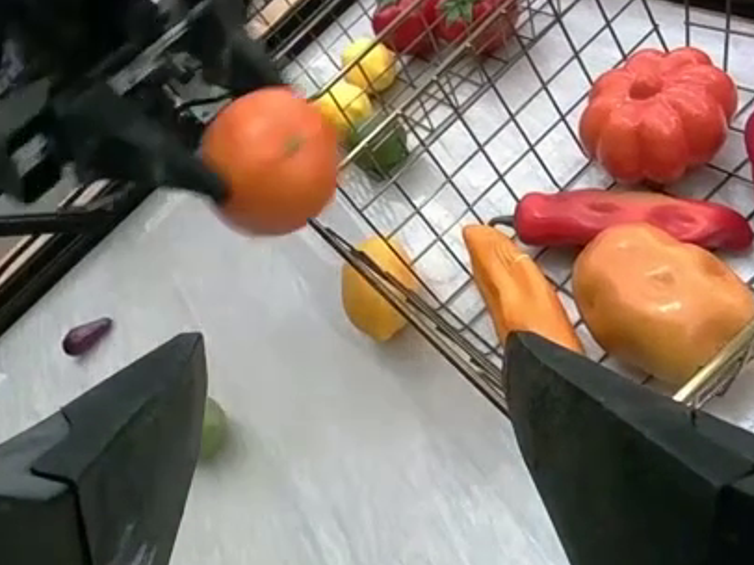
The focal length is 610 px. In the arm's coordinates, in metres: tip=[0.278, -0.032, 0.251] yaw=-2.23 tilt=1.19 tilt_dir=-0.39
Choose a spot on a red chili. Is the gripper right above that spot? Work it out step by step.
Red chili: at (608, 214)
Going straight down, the gripper lands: below the picture
Error right in the picture ≈ 0.061 m
Error up in the picture ≈ 0.194 m
Picture right, in the arm's axes = (cos(yaw), sin(yaw)) = (cos(-2.23), sin(-2.23)) = (-0.612, -0.790)
Picture up, in the arm's axes = (-sin(yaw), cos(yaw)) = (0.790, -0.612)
Move = error right × picture right + error up × picture up = 0.061 × (-0.612, -0.790) + 0.194 × (0.790, -0.612) = (0.116, -0.167) m
Target = tip + move = (0.278, -0.032) + (0.116, -0.167) = (0.394, -0.199) m
Distance to move = √(0.116² + (-0.167)²) = 0.203 m
Lined up (within 0.02 m)? 0.203 ≥ 0.02, so no
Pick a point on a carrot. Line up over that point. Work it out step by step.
Carrot: at (515, 289)
Going straight down, the gripper lands: below the picture
Error right in the picture ≈ -0.002 m
Error up in the picture ≈ 0.166 m
Picture right, in the arm's axes = (cos(yaw), sin(yaw)) = (cos(-2.23), sin(-2.23)) = (-0.612, -0.790)
Picture up, in the arm's axes = (-sin(yaw), cos(yaw)) = (0.790, -0.612)
Move = error right × picture right + error up × picture up = -0.002 × (-0.612, -0.790) + 0.166 × (0.790, -0.612) = (0.132, -0.100) m
Target = tip + move = (0.278, -0.032) + (0.132, -0.100) = (0.410, -0.132) m
Distance to move = √(0.132² + (-0.100)²) = 0.166 m
Lined up before the move (within 0.02 m)? 0.166 ≥ 0.02, so no
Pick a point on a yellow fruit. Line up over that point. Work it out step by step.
Yellow fruit: at (376, 285)
Going straight down, the gripper lands: below the picture
Error right in the picture ≈ -0.050 m
Error up in the picture ≈ 0.130 m
Picture right, in the arm's axes = (cos(yaw), sin(yaw)) = (cos(-2.23), sin(-2.23)) = (-0.612, -0.790)
Picture up, in the arm's axes = (-sin(yaw), cos(yaw)) = (0.790, -0.612)
Move = error right × picture right + error up × picture up = -0.050 × (-0.612, -0.790) + 0.130 × (0.790, -0.612) = (0.133, -0.040) m
Target = tip + move = (0.278, -0.032) + (0.133, -0.040) = (0.411, -0.072) m
Distance to move = √(0.133² + (-0.040)²) = 0.139 m
Lined up before the move (within 0.02 m)? 0.139 ≥ 0.02, so no
